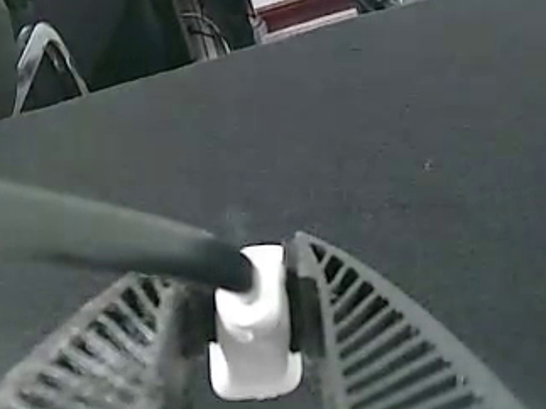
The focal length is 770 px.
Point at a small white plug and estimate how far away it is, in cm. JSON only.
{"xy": [257, 335], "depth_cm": 11.7}
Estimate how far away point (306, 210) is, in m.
0.355
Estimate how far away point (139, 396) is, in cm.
9.2
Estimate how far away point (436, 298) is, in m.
0.304
